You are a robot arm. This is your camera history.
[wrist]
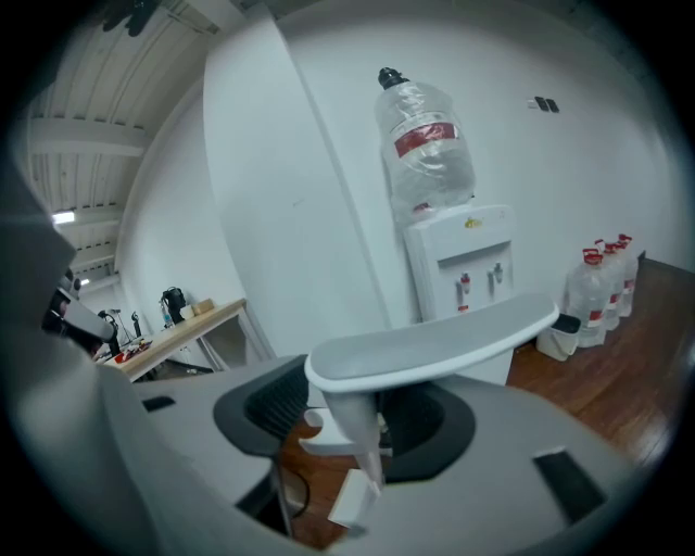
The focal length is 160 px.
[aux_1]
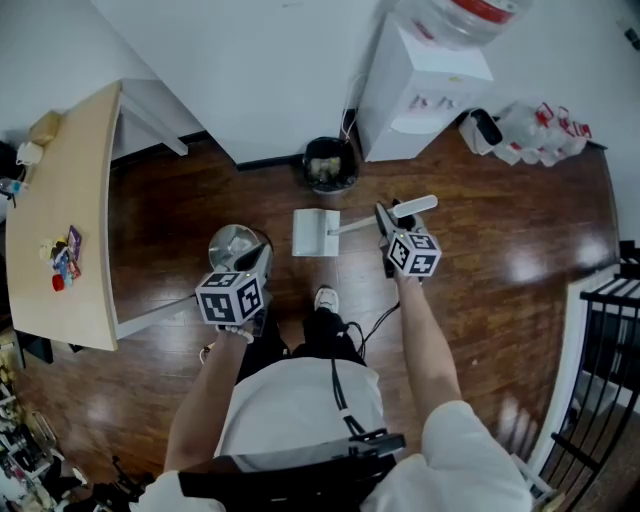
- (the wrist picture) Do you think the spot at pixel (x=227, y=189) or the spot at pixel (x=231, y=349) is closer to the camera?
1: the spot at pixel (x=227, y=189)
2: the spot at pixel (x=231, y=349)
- 1: the spot at pixel (x=227, y=189)
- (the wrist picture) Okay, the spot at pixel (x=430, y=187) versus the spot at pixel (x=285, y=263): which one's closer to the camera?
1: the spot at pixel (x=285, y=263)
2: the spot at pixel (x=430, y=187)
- 2: the spot at pixel (x=430, y=187)
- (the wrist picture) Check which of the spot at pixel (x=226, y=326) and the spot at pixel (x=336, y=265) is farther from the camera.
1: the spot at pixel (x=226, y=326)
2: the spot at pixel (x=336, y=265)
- 1: the spot at pixel (x=226, y=326)
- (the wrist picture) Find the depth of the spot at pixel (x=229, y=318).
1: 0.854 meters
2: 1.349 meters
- 1: 0.854 meters
